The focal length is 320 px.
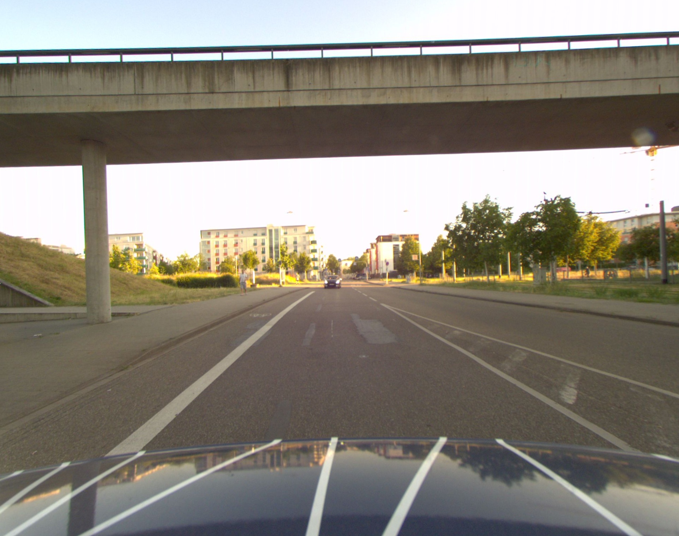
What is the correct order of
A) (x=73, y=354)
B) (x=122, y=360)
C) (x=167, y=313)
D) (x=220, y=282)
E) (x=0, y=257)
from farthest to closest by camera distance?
1. (x=220, y=282)
2. (x=0, y=257)
3. (x=167, y=313)
4. (x=73, y=354)
5. (x=122, y=360)

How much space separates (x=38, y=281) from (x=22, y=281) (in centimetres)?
91

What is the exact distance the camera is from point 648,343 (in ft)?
23.5

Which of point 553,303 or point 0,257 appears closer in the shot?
point 553,303

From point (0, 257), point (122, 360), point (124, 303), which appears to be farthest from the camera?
point (0, 257)

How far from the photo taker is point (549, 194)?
24.5m

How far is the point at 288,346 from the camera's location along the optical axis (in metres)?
7.30

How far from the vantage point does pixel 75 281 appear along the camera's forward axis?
19528mm

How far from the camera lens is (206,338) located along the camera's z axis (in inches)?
329

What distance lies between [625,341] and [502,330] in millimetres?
2508

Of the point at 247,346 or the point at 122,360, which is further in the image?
the point at 247,346

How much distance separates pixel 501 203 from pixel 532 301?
622 inches

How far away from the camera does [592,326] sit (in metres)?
9.21

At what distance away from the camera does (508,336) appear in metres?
8.03

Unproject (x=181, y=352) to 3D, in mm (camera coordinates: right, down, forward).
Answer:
(-3385, 1822, 6782)

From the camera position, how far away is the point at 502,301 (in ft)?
53.8

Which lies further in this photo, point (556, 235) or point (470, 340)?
point (556, 235)

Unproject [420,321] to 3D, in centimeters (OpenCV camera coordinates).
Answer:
(266, 176, 1048)

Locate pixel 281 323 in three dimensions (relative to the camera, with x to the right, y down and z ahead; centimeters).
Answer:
(-190, 184, 1052)

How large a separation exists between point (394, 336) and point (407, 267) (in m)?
65.1

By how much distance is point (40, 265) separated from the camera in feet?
63.6

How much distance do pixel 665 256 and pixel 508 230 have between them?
11285 millimetres

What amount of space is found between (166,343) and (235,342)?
1.54m
